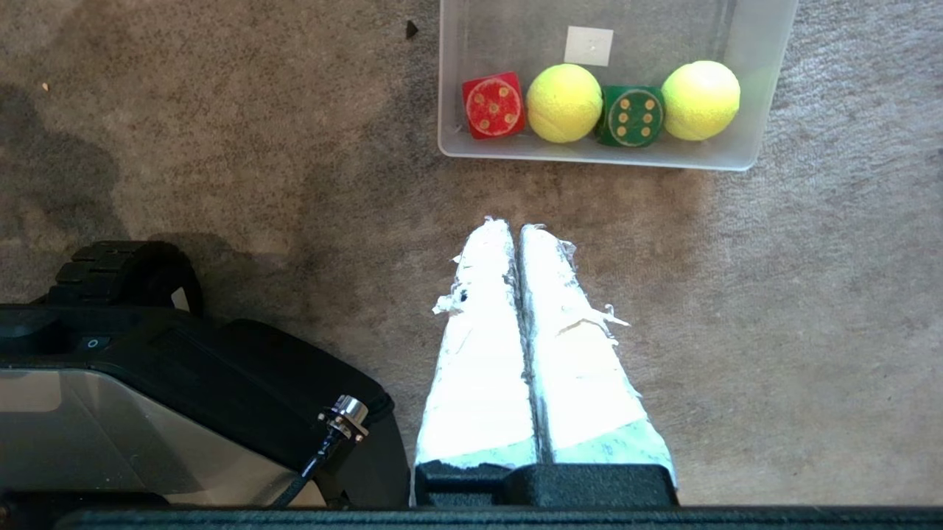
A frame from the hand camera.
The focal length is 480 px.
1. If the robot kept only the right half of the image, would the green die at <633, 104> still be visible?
yes
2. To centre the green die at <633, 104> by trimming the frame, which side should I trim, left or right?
left
